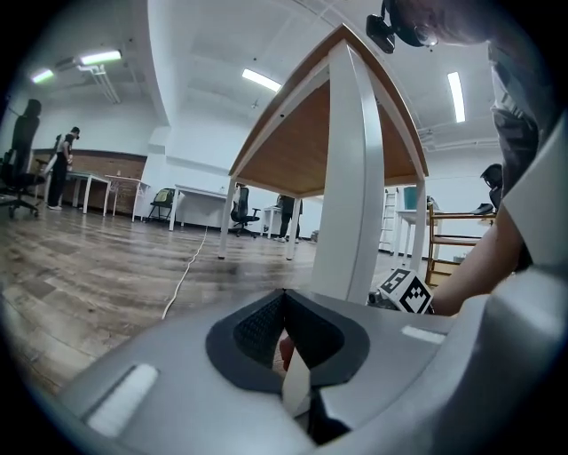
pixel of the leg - [351, 177]
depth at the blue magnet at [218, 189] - Blue magnet not found
